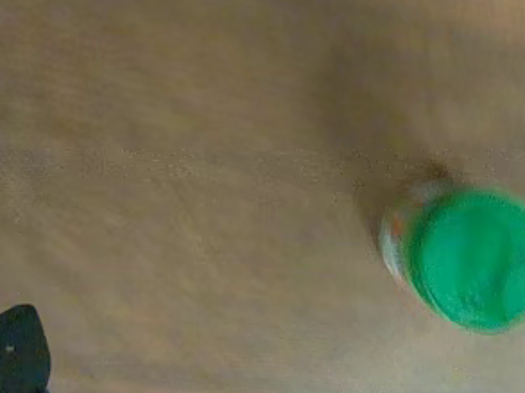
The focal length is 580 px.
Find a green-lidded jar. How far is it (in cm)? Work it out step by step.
Pixel: (466, 253)
Edges: (425, 300), (514, 200)
Apparent span = √((514 − 425)² + (300 − 200)²) = 134 px
Real span ≈ 6.3 cm
Depth = focal length × real span / apparent span = 580 × 6.3 / 134 = 27.3 cm
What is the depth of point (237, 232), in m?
0.337
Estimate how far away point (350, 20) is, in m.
0.353
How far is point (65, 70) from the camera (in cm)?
32.5
